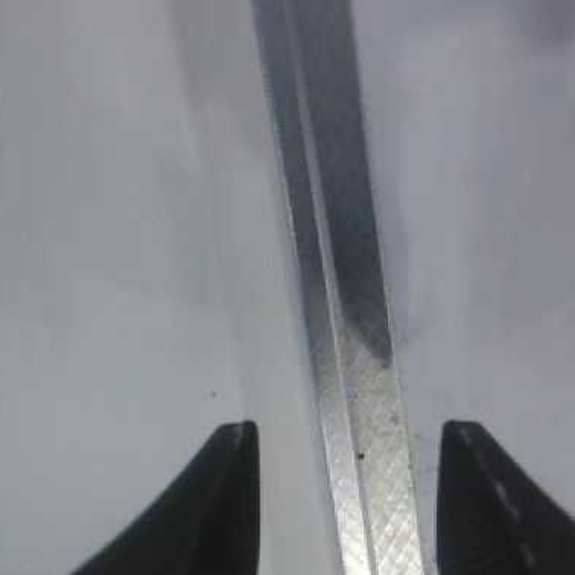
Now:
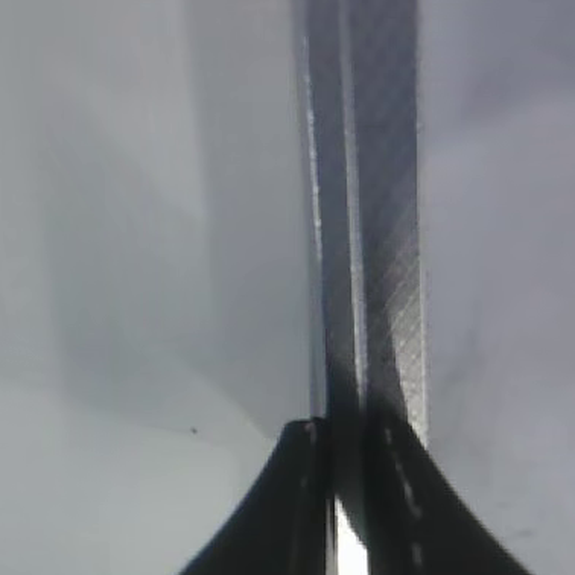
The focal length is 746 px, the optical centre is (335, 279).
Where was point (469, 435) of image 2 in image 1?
[440, 386]
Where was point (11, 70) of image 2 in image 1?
[56, 110]
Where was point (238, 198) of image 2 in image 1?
[234, 198]
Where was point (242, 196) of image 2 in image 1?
[237, 196]
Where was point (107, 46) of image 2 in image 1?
[126, 86]
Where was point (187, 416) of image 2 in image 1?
[206, 379]
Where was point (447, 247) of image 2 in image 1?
[406, 227]
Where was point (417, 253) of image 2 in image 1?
[382, 233]
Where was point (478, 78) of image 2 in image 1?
[417, 89]
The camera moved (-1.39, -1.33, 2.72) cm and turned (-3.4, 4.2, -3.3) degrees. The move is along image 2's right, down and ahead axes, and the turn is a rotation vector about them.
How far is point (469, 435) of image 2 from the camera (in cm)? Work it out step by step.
Match in image 1: (440, 386)
Lens distortion: small
Corrected for the turn = (440, 386) rotated by (3.4, -4.2, 3.3) degrees = (379, 345)
Parallax in x = 379 − 469 = -90 px
Pixels from centre = 379 − 335 = 44 px
Depth = (focal length × move right − pixels from centre × move ahead) ÷ parallax = (746 × (-1.39) − 44 × 2.72) ÷ (-90) = (-1036.94 − 119.68) ÷ (-90) = -1156.62 ÷ (-90) = 12.9 cm
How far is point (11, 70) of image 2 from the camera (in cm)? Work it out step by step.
Match in image 1: (56, 110)
Lens distortion: small
Corrected for the turn = (56, 110) rotated by (3.4, -4.2, 3.3) degrees = (-1, 38)
Parallax in y = 38 − 70 = -32 px
Pixels from centre = 38 − 279 = -241 px
Depth = (focal length × move down − pixels from centre × move ahead) ÷ parallax = (746 × (-1.33) − (-241) × 2.72) ÷ (-32) = (-992.18 − (-655.52)) ÷ (-32) = -336.66 ÷ (-32) = 10.5 cm
